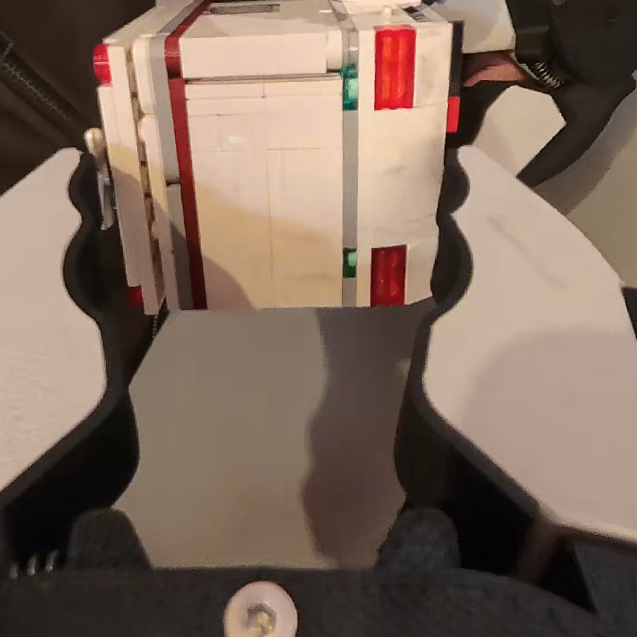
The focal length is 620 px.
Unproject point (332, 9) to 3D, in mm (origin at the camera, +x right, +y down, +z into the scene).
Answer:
(3, -75, 138)

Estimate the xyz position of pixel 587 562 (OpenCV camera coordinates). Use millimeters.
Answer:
(24, 21, 65)

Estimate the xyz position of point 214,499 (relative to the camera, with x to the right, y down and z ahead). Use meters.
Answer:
(-0.046, 0.072, 0.282)

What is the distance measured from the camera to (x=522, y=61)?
20.5cm

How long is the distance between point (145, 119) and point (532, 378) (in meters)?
0.089

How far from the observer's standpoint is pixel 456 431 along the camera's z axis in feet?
0.244

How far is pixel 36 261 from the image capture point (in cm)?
9.1

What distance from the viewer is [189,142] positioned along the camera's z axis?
0.413ft

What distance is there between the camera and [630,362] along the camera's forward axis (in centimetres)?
8.3

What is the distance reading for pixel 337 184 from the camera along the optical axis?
0.133 m

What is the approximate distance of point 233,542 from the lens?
0.273 meters

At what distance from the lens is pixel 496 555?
76 mm

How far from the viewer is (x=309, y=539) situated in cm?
26.1
